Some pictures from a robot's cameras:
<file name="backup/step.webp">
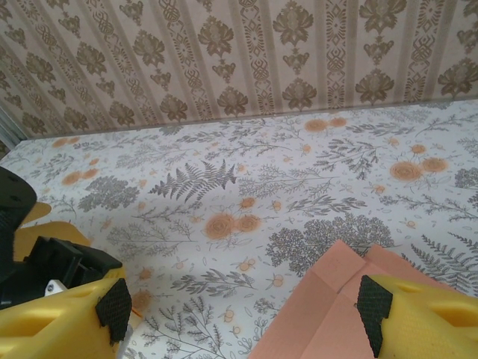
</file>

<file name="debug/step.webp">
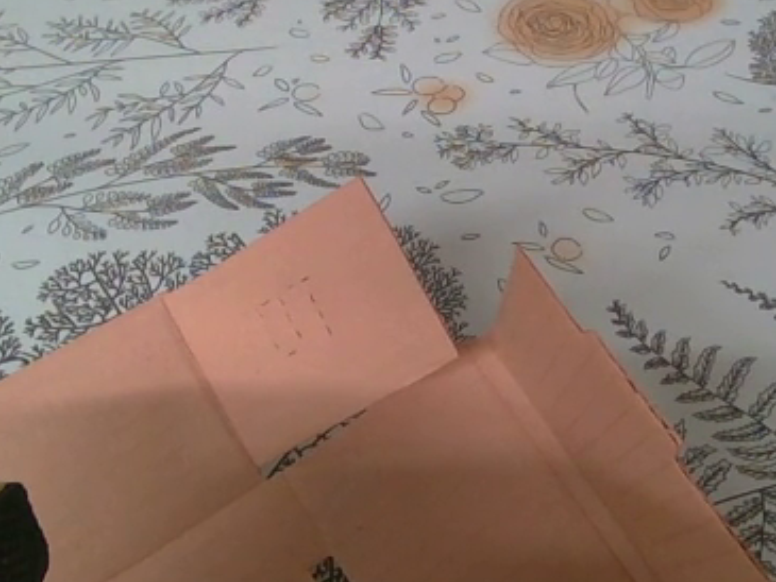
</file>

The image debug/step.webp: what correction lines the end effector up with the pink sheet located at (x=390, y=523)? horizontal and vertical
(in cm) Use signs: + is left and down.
[1.0, 5.5]
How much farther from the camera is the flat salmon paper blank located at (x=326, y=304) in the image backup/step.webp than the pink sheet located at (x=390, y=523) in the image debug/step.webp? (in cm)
12.7
